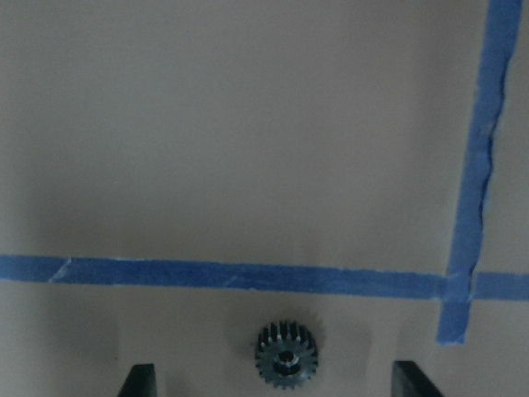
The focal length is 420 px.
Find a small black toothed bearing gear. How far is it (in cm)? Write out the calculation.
Pixel: (286, 353)
Endpoints: (286, 321), (286, 387)
Span in the image = 387 - 321 = 66 px
Physical span ~ 2.2 cm
Depth = focal length * physical span / span in the image = 420 * 2.2 / 66 = 14.0 cm
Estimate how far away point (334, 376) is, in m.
0.16
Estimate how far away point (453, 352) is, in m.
0.15
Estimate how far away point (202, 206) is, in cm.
14.4
